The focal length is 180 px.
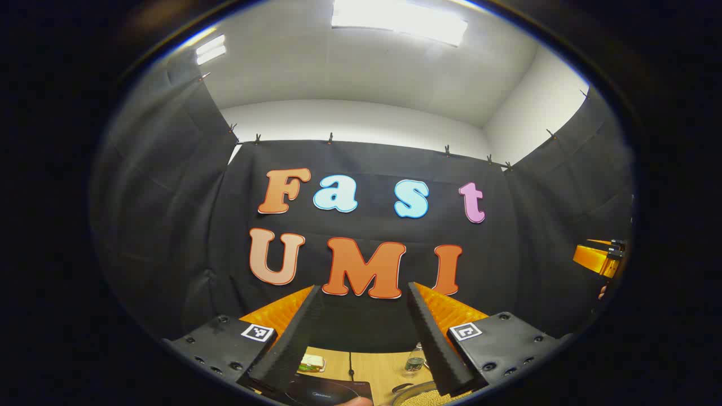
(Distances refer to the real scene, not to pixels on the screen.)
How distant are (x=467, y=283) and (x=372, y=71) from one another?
104.92 inches

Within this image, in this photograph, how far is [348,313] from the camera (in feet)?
2.324

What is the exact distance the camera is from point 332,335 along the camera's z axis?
644mm

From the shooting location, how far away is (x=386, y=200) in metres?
0.891

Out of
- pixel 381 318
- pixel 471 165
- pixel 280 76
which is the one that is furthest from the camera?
pixel 280 76

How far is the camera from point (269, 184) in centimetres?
94.1

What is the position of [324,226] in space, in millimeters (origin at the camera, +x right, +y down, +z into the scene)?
(-166, 119, 830)

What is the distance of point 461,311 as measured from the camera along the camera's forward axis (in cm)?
8.3

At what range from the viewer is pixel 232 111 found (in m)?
2.422

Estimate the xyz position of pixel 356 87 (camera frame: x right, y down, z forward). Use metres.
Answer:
(-0.057, -1.949, 2.124)

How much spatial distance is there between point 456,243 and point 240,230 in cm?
112.2

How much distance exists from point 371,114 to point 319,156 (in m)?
1.876

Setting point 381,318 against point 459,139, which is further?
point 459,139

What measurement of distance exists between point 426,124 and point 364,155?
1.946 meters

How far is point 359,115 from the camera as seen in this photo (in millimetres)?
2421

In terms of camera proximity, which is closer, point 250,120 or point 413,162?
point 413,162

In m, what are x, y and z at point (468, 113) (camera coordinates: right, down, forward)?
(1.700, -1.622, 2.104)

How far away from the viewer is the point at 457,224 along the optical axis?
0.814 metres

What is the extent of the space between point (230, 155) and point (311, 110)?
191.5 cm

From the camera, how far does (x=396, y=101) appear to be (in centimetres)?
233.5

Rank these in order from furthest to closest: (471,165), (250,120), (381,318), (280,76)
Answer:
(250,120) > (280,76) > (471,165) > (381,318)

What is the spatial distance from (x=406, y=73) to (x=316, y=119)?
5.015 feet

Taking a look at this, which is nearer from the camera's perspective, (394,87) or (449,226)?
(449,226)
